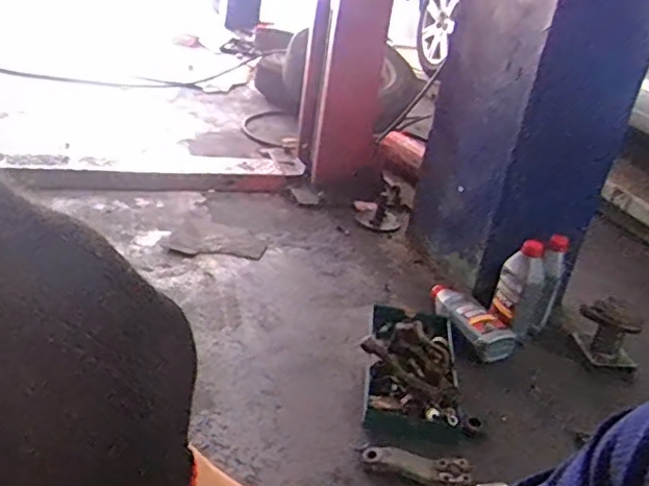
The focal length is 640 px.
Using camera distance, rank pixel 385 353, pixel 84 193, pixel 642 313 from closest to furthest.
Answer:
pixel 385 353 → pixel 642 313 → pixel 84 193

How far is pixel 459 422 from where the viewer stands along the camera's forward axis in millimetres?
1211

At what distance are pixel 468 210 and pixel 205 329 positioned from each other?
829 millimetres

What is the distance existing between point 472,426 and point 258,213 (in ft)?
3.45

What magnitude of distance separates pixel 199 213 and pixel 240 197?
189 millimetres

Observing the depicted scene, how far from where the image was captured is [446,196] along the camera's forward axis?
1792 mm

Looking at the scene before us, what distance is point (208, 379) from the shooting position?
126.0 centimetres

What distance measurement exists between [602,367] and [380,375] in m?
0.57

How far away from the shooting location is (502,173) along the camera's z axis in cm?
169.1

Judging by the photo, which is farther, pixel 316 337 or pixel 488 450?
pixel 316 337

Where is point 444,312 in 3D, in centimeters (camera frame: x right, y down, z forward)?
(28.6, 16.6, 152.6)

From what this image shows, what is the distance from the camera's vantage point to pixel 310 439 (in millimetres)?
1146

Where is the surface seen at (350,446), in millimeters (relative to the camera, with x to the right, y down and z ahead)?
(46, 361, 1129)

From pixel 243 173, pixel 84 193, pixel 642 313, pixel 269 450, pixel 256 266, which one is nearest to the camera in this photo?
pixel 269 450

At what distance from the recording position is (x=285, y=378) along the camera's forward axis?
1.30 metres

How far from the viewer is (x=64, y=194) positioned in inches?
76.20

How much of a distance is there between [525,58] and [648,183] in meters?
1.11

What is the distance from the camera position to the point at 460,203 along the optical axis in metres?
1.79

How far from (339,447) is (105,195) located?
1226 mm

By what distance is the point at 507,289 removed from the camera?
150.5 centimetres

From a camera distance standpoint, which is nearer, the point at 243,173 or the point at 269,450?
the point at 269,450

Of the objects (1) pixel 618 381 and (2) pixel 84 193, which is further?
(2) pixel 84 193

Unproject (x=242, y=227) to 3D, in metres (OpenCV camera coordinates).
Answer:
(-0.249, -0.046, 1.933)
